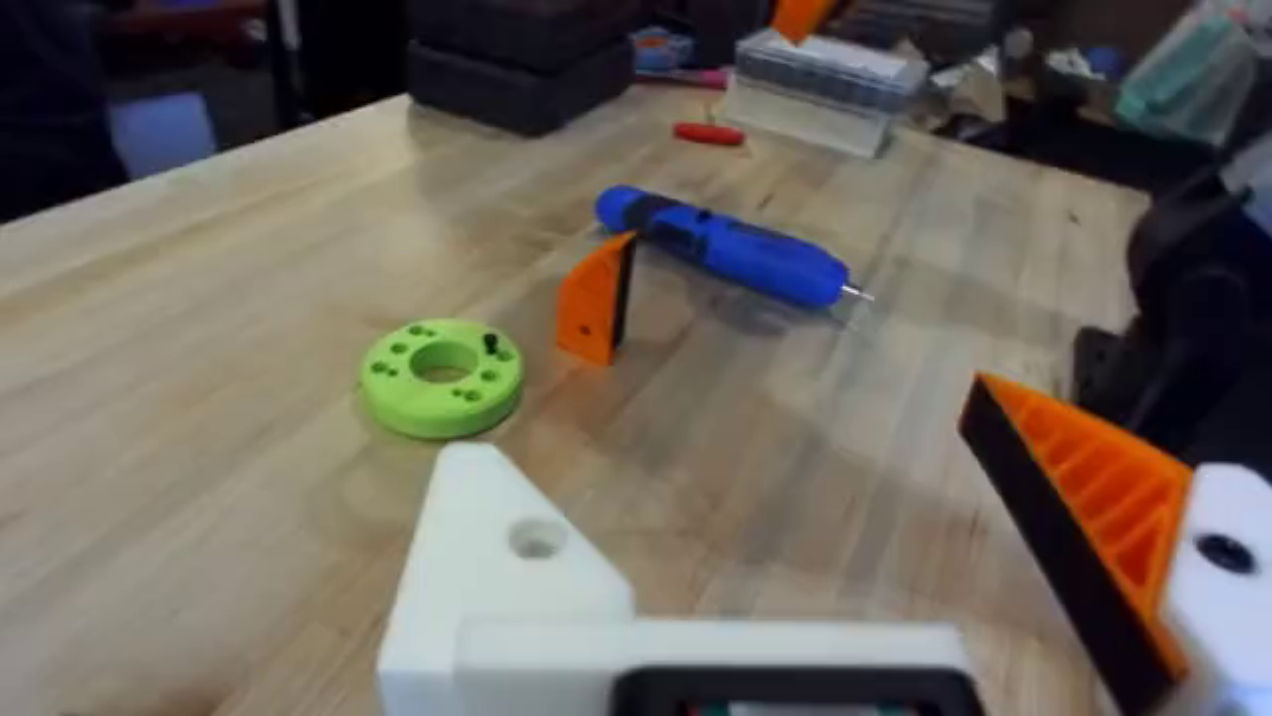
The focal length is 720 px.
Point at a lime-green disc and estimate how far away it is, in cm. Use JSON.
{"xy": [444, 364], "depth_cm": 43.3}
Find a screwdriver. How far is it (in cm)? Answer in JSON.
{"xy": [770, 261], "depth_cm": 52.0}
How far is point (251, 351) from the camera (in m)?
0.432
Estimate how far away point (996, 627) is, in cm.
33.6
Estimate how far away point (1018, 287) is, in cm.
60.3
